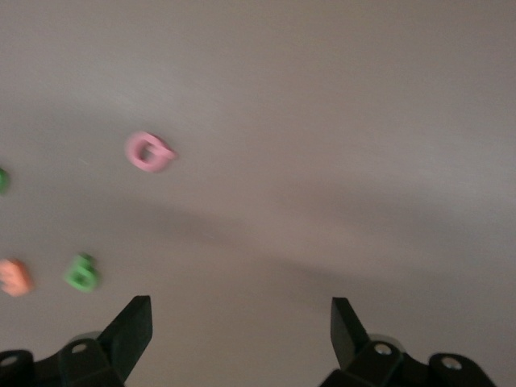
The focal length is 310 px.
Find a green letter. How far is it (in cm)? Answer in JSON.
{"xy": [82, 273], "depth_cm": 30.1}
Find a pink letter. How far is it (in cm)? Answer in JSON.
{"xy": [149, 151], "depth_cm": 28.5}
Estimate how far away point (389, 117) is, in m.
0.267
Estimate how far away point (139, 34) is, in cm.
27.1
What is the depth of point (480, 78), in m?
0.257
